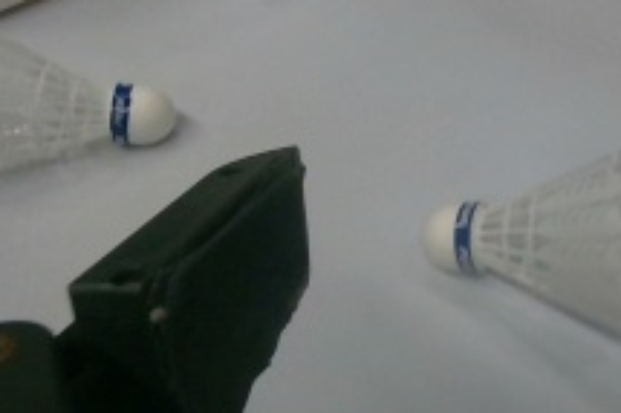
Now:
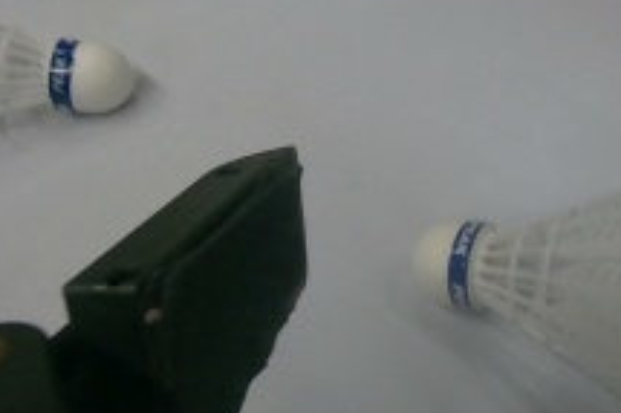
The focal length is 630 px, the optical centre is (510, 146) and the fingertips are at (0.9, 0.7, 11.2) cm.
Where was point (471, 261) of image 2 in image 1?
[472, 230]
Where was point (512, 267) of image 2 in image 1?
[505, 227]
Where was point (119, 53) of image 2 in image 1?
[165, 94]
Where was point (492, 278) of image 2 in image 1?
[489, 239]
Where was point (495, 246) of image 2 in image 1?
[490, 215]
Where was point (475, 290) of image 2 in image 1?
[476, 252]
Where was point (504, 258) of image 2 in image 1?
[497, 222]
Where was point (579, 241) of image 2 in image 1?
[555, 199]
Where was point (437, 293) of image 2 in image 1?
[445, 260]
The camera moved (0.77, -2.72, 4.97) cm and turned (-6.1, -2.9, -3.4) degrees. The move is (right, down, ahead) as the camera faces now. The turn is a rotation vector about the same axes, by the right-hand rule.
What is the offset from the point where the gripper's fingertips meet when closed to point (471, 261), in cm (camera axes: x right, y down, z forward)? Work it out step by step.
Same point in image 1: (472, 230)
Lens distortion: small
With the camera's turn undone = (472, 230) rotated by (6.1, 2.9, 3.4) degrees = (501, 161)
Parallax in y = 161 - 261 = -100 px
Pixels from centre = 161 - 146 = 15 px
Depth = (focal length × move down - pixels from centre × move ahead) / parallax = (630 × (-2.72) - 15 × 4.97) / (-100) = (-1713.6 - 74.55) / (-100) = -1788.15 / (-100) = 17.9 cm
Right of the camera = (x - centre x) × depth / focal length = (471 - 510) × 17.9 / 630 = -1.1 cm
Down from the camera = (y - centre y) × depth / focal length = (261 - 146) × 17.9 / 630 = 3.3 cm
From the fingertips = (right, down, depth) - fingertips = (-1.1, 3.3, 17.9) - (0.9, 0.7, 11.2) = (-2.0, 2.6, 6.7) cm
Would the fingertips close on that exact spot? no
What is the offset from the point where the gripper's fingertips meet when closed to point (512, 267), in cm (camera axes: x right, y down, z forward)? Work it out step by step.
Same point in image 1: (505, 227)
Lens distortion: small
With the camera's turn undone = (505, 227) rotated by (6.1, 2.9, 3.4) degrees = (534, 160)
Parallax in y = 160 - 267 = -107 px
Pixels from centre = 160 - 146 = 14 px
Depth = (focal length × move down - pixels from centre × move ahead) / parallax = (630 × (-2.72) - 14 × 4.97) / (-107) = (-1713.6 - 69.58) / (-107) = -1783.18 / (-107) = 16.7 cm
Right of the camera = (x - centre x) × depth / focal length = (512 - 510) × 16.7 / 630 = 0.1 cm
Down from the camera = (y - centre y) × depth / focal length = (267 - 146) × 16.7 / 630 = 3.2 cm
From the fingertips = (right, down, depth) - fingertips = (0.1, 3.2, 16.7) - (0.9, 0.7, 11.2) = (-0.8, 2.5, 5.5) cm
Would the fingertips close on that exact spot? no
